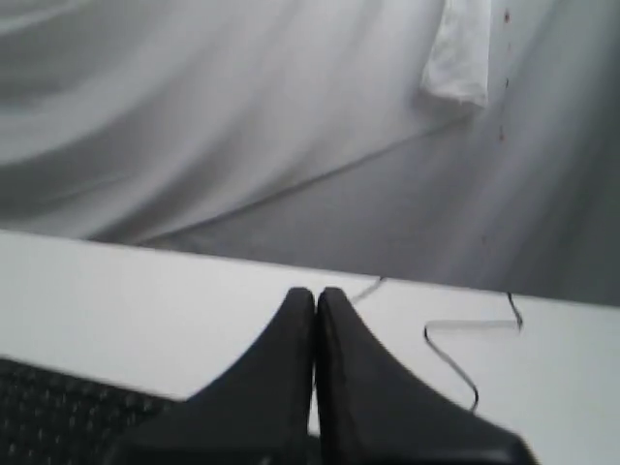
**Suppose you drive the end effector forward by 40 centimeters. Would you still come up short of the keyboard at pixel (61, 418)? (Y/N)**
N

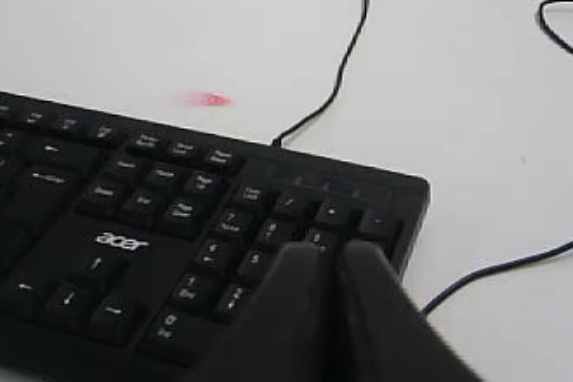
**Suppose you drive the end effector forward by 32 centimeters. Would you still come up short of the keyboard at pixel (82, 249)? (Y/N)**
N

